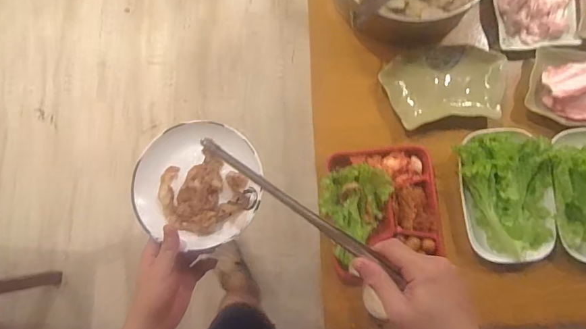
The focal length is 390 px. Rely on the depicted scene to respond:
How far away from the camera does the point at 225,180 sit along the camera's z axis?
0.523m

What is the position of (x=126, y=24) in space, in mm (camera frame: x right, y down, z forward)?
(-699, -587, 1625)

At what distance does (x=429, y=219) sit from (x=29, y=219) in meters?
1.442

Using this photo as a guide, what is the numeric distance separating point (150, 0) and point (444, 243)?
1.524 meters

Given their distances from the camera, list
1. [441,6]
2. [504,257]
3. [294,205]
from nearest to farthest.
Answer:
[294,205]
[504,257]
[441,6]

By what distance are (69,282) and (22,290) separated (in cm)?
17.1

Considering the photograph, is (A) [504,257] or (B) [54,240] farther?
(B) [54,240]

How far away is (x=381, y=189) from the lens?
0.681m

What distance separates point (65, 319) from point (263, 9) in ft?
4.595

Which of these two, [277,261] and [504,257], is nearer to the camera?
[504,257]

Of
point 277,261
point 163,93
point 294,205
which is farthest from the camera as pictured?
point 163,93

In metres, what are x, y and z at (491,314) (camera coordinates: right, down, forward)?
(0.352, 0.266, 0.690)

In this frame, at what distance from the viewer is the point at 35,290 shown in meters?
1.314

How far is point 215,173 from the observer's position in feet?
1.445

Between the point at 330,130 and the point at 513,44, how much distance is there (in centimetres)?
36.9

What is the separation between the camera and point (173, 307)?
474 mm

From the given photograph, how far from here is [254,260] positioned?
4.583 ft

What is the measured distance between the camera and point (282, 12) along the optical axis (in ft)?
5.167

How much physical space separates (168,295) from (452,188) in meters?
0.516

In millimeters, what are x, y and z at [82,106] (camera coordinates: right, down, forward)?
(-854, -235, 1566)

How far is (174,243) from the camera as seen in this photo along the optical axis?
481mm

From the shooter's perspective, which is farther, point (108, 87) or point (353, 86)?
point (108, 87)

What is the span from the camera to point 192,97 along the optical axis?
1550 mm
